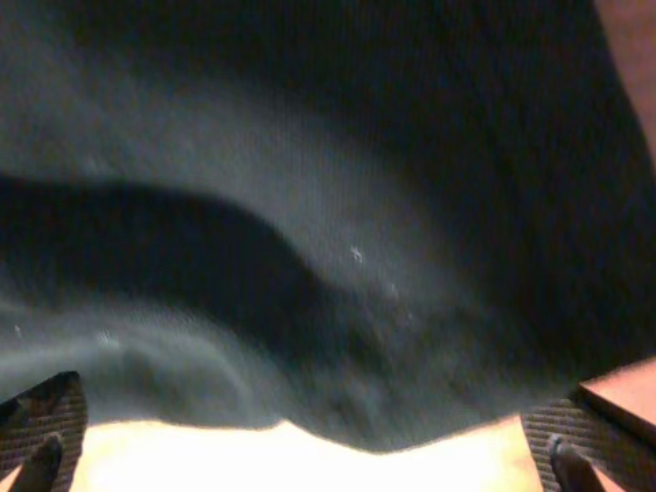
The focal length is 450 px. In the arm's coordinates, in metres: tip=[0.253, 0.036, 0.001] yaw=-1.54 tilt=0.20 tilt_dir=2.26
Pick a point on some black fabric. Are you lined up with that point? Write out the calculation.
Black fabric: at (297, 211)
Going straight down, the gripper lands at: (310, 354)
Error right in the image ≈ -0.004 m
Error up in the image ≈ 0.039 m
Image right, in the arm's axes = (cos(yaw), sin(yaw)) = (cos(-1.54), sin(-1.54)) = (0.031, -1.000)
Image up, in the arm's axes = (-sin(yaw), cos(yaw)) = (1.000, 0.031)
Move = error right * image right + error up * image up = -0.004 * (0.031, -1.000) + 0.039 * (1.000, 0.031) = (0.039, 0.005) m
Target = tip + move = (0.253, 0.036) + (0.039, 0.005) = (0.292, 0.041) m
Distance to move = sqrt(0.039^2 + 0.005^2) = 0.039 m
Lined up (within 0.02 m)? 0.039 >= 0.02, so no
